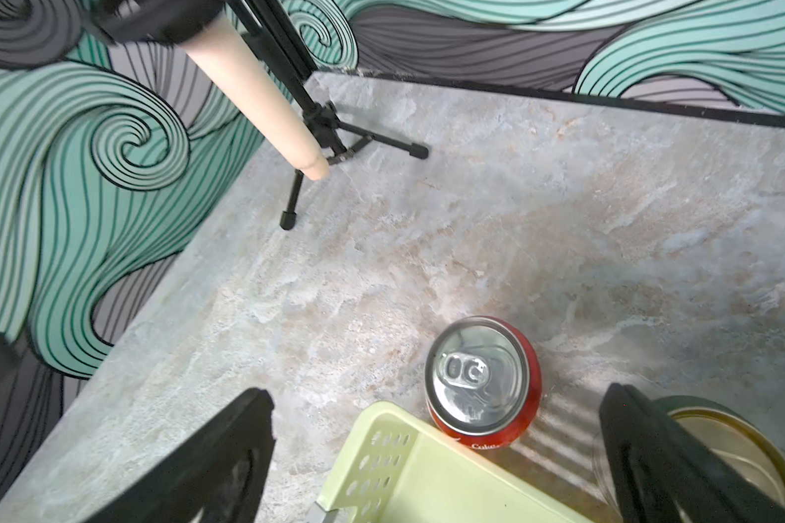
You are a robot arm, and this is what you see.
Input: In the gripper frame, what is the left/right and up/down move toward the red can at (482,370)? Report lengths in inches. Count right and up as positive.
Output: (1.0, -1.5)
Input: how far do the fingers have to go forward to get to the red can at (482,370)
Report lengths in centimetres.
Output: 7.1
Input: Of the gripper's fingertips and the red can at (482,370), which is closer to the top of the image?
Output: the red can at (482,370)
